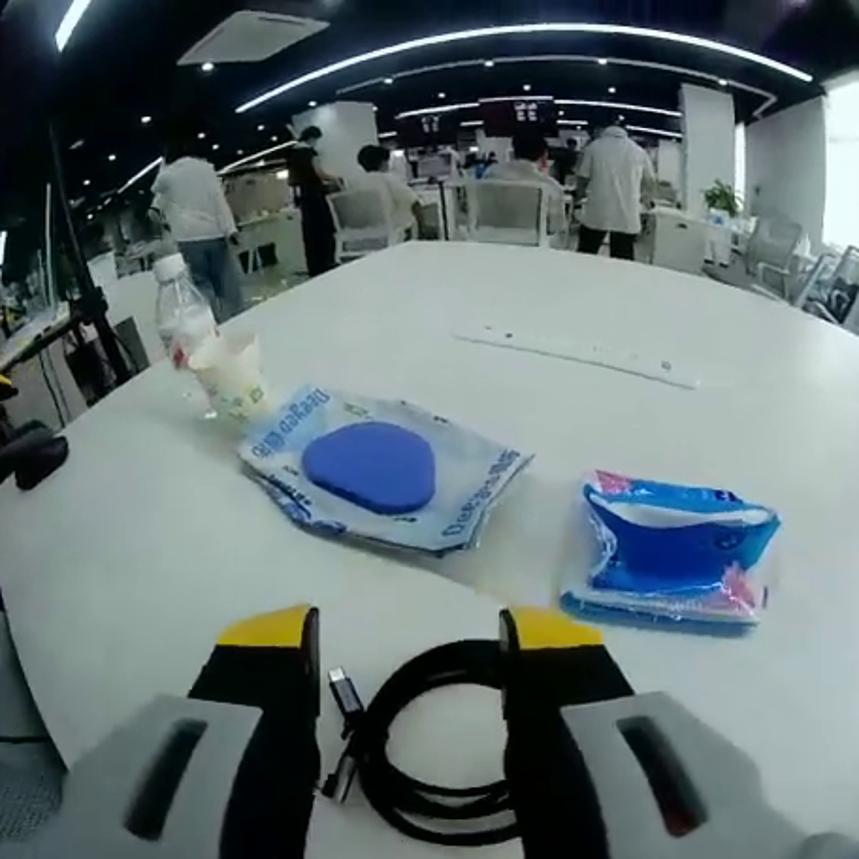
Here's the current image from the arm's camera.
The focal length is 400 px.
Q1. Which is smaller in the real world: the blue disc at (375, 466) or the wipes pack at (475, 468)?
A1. the blue disc

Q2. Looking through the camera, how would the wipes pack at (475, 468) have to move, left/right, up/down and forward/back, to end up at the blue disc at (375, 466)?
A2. left by 2.8 inches, up by 0.0 inches and forward by 0.4 inches

